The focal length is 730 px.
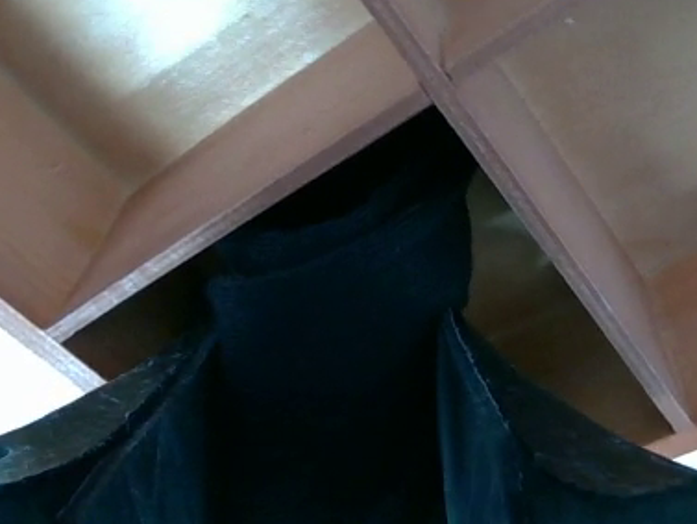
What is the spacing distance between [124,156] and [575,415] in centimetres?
10.6

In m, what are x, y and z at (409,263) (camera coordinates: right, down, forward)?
(0.010, 0.000, 0.120)

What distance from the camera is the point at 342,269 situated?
11.6cm

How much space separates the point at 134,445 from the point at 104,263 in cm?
5.5

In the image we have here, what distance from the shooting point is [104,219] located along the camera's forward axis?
0.480 ft

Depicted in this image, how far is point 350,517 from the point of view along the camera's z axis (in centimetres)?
13.1

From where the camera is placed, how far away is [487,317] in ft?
0.558

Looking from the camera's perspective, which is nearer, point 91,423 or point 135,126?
point 91,423

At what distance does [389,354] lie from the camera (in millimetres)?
124

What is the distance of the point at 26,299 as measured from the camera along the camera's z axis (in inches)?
4.85

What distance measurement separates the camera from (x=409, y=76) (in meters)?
0.103

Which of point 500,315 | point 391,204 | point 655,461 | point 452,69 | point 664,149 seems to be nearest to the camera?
point 655,461

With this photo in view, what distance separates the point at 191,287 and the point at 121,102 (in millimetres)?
40

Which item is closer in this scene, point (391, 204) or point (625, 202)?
point (391, 204)

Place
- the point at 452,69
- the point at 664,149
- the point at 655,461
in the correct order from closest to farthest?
the point at 655,461
the point at 452,69
the point at 664,149

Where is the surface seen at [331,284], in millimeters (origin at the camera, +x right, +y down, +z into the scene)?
(-3, 3, 117)

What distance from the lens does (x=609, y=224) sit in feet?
0.501

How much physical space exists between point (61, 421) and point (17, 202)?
58mm

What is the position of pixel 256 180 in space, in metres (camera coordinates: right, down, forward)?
(-0.014, -0.013, 0.113)

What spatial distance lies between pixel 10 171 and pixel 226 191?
4.5 centimetres

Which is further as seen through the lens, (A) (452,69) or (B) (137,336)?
(B) (137,336)

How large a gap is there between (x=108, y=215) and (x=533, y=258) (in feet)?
0.295

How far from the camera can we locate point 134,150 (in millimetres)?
152
